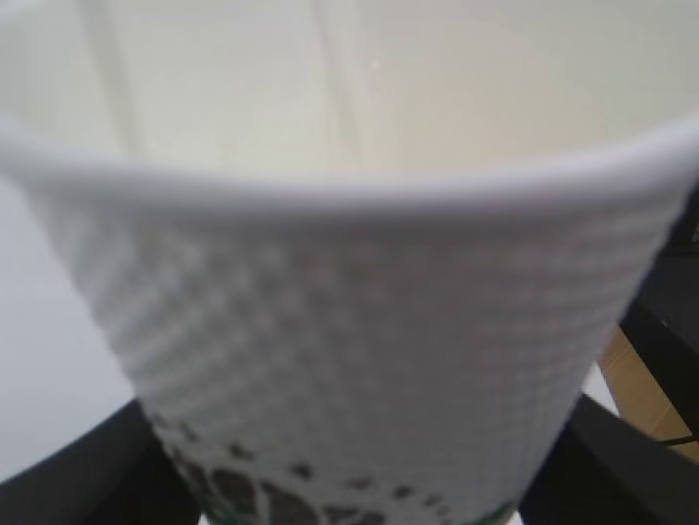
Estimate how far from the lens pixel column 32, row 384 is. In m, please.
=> roughly 0.302 m
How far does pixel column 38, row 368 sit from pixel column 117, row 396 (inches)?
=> roughly 2.2 in
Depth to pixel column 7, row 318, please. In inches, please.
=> roughly 13.6 in
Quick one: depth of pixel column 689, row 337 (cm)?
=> roughly 32.0 cm
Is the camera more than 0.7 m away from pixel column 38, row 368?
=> nope
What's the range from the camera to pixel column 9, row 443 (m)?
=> roughly 0.272 m
